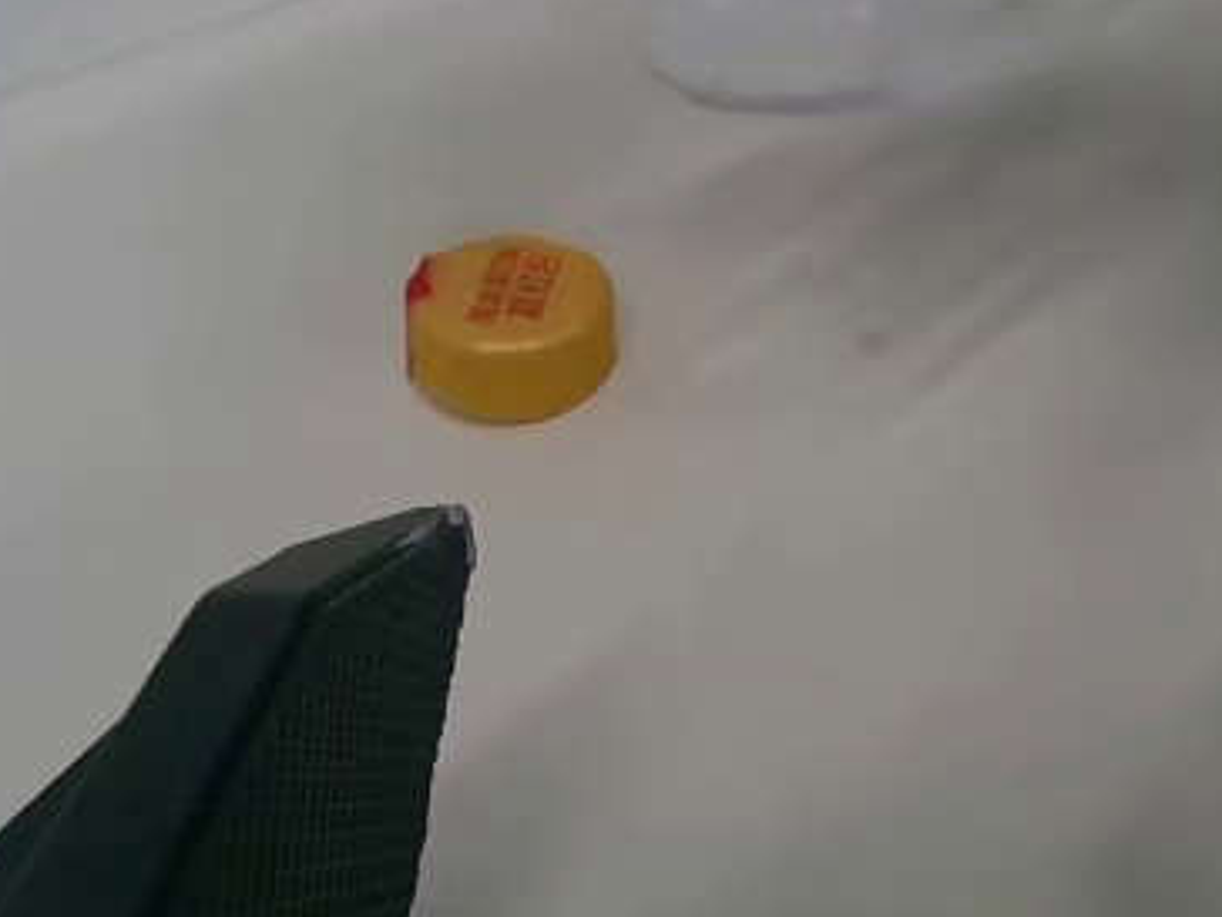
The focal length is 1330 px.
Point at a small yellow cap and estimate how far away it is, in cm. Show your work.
Position in the image: (511, 314)
Edges: (407, 332), (616, 332)
Apparent size = 616 - 407 = 209 px
Physical size ≈ 2.9 cm
Depth = focal length × physical size / apparent size = 1330 × 2.9 / 209 = 18.5 cm
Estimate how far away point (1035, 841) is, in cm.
14.1
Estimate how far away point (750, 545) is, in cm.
17.5
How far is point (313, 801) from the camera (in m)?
0.072
